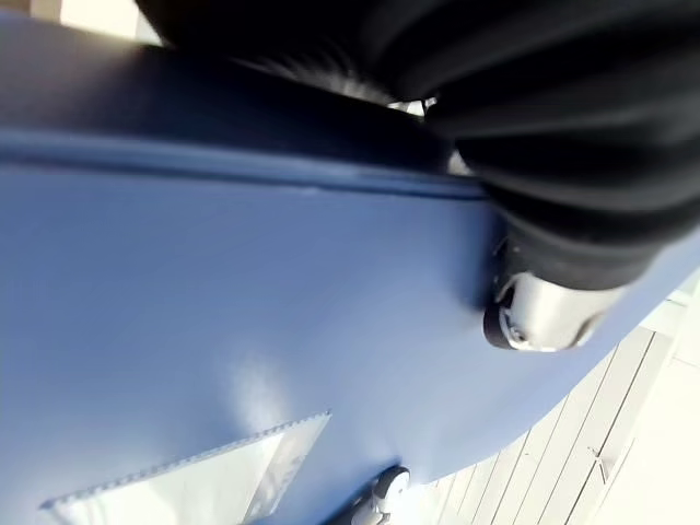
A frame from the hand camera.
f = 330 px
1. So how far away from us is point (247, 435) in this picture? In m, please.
roughly 0.081 m
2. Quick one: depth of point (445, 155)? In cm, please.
roughly 6.8 cm
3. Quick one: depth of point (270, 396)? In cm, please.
roughly 7.6 cm
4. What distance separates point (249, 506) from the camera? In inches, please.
roughly 4.0 in
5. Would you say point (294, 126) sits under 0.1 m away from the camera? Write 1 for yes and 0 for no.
1
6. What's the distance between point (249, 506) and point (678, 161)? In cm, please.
roughly 12.9 cm
